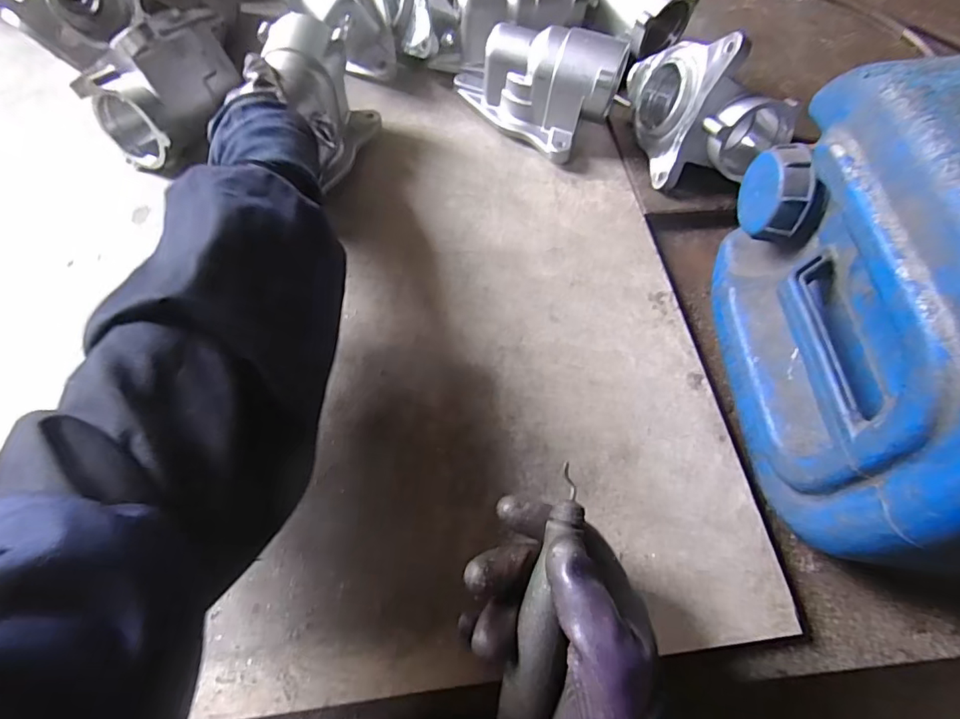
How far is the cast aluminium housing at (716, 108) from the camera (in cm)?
52.3
